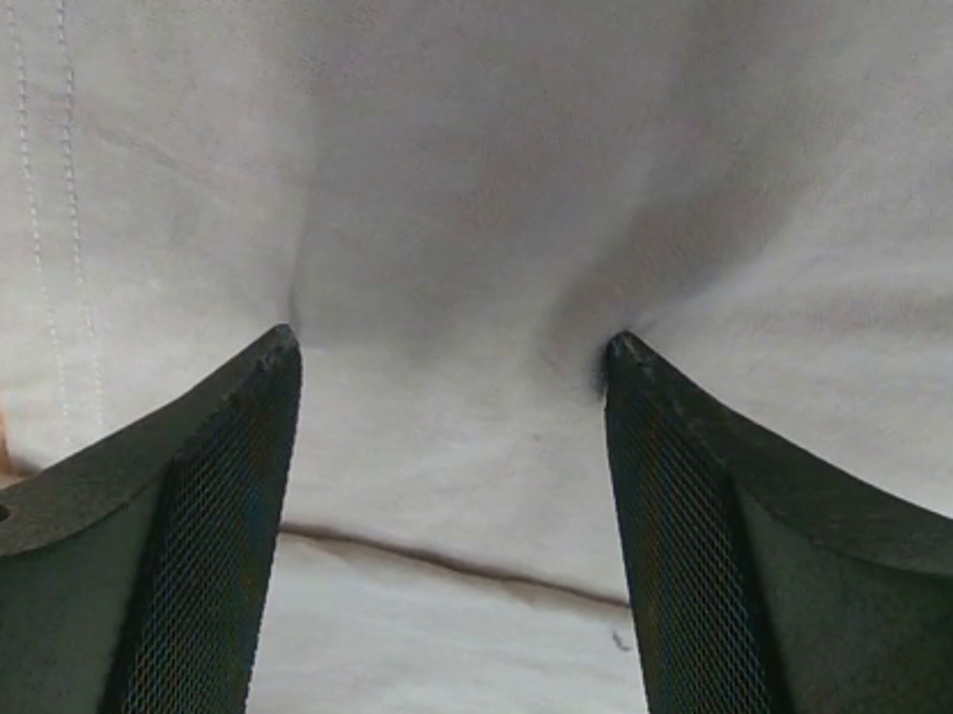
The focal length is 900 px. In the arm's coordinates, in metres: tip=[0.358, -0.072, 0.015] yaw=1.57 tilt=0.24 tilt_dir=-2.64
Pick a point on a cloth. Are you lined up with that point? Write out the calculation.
Cloth: pixel (465, 30)
Spot straight below the gripper: (452, 339)
Offset right in the picture ≈ 0.002 m
Offset up in the picture ≈ 0.057 m
Picture right, in the arm's axes = (cos(yaw), sin(yaw)) = (cos(1.57), sin(1.57)) = (0.001, 1.000)
Picture up, in the arm's axes = (-sin(yaw), cos(yaw)) = (-1.000, 0.001)
Move = offset right × picture right + offset up × picture up = 0.002 × (0.001, 1.000) + 0.057 × (-1.000, 0.001) = (-0.057, 0.002) m
New position = tip + move = (0.358, -0.072) + (-0.057, 0.002) = (0.301, -0.070) m
Length of the move = √((-0.057)² + 0.002²) = 0.057 m
Lined up (within 0.02 m)? 0.057 ≥ 0.02, so no
